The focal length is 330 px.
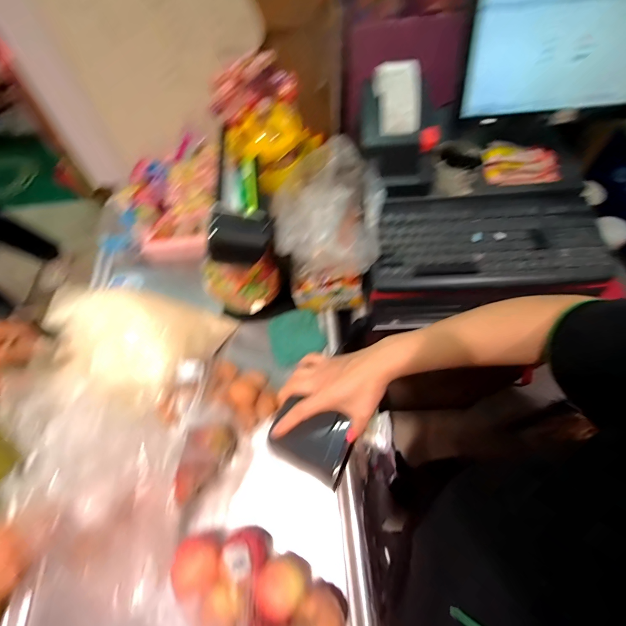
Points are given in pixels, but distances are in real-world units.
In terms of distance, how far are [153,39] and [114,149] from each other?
227mm

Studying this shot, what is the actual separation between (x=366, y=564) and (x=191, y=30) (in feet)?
2.837

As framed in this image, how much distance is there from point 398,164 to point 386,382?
378 mm

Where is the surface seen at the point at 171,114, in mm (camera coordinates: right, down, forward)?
(-269, -376, 633)

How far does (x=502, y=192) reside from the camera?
1.976 feet

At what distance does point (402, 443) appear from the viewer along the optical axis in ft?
4.360

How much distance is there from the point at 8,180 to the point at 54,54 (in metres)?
2.003

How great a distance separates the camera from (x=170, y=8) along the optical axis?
51.6 centimetres

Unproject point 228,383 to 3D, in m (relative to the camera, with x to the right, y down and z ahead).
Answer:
(-0.140, 0.117, 0.554)

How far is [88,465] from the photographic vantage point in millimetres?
364

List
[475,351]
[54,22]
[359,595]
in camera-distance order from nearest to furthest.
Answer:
[475,351] → [359,595] → [54,22]

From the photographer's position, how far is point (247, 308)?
628mm

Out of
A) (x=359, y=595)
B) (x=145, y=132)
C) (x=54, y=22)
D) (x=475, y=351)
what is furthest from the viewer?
(x=145, y=132)

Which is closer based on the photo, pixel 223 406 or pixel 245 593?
pixel 245 593

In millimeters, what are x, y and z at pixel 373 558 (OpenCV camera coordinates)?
(90, 363, 494)

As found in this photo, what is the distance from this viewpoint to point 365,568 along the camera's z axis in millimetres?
477

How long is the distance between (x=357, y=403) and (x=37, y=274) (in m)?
1.851

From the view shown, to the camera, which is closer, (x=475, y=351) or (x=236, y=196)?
(x=475, y=351)

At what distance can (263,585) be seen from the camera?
0.427m

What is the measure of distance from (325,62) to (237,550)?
794mm

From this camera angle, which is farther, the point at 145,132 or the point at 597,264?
the point at 145,132

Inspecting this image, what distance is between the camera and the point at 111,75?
58.1 cm

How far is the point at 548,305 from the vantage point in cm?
37.2
